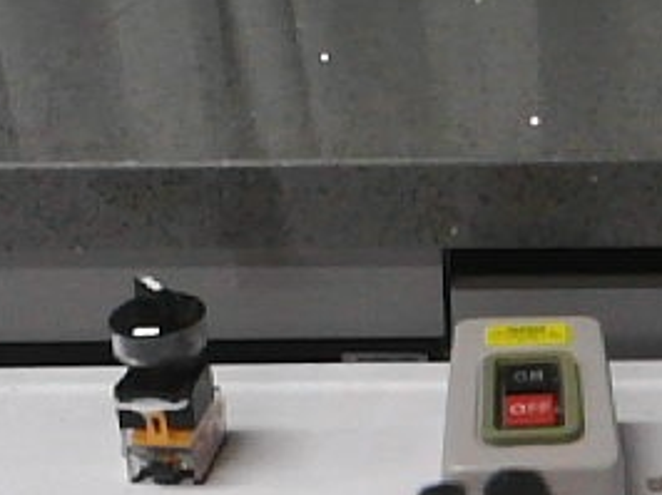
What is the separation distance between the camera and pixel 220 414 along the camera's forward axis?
1.603 ft

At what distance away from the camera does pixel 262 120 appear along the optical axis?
22.11 inches

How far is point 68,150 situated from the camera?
0.539 metres

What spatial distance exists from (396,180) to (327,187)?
29 mm

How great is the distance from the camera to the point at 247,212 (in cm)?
51.6

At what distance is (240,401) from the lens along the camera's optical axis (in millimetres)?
523

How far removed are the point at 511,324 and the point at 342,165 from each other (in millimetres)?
100

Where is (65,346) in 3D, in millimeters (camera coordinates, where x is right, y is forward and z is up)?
(-119, 576, -45)

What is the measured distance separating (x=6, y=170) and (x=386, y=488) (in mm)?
208

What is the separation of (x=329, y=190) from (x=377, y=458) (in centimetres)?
11.1

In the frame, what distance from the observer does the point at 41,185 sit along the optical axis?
0.526 meters

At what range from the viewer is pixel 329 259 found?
0.534 m

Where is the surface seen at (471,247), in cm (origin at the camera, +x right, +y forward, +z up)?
(5.8, 50.5, 0.0)

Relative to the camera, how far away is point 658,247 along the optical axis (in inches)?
19.96

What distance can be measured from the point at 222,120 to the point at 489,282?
0.143 metres

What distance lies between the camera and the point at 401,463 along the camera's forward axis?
470 mm

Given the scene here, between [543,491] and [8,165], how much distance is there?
45.2cm

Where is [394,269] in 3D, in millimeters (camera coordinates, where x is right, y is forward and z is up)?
(28, 533, -10)
